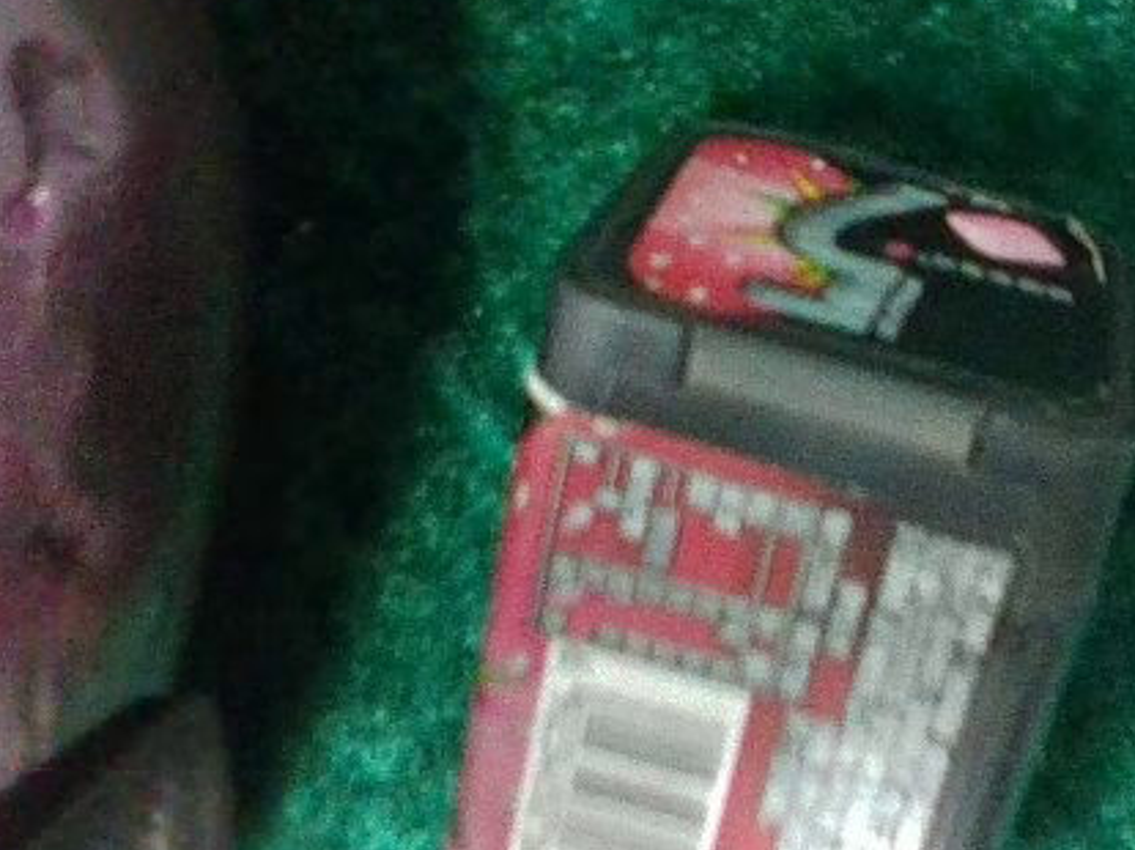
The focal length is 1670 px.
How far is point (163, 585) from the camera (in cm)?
13.7
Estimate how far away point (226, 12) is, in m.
0.144
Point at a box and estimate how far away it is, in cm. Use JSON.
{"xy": [810, 626], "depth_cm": 11.3}
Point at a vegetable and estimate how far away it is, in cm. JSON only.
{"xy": [42, 349], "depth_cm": 11.7}
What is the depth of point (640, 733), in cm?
11.9
